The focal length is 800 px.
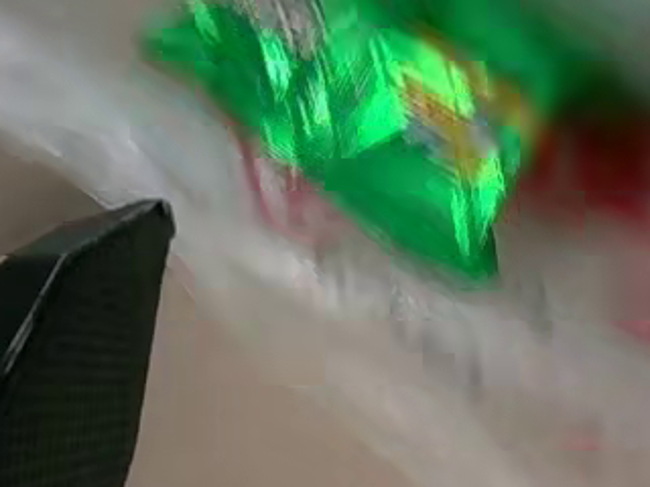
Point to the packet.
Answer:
[368, 116]

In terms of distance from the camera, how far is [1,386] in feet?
0.210

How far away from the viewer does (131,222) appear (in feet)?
0.298

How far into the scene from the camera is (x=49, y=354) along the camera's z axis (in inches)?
2.75

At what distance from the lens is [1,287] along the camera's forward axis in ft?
0.243

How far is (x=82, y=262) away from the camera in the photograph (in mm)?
77
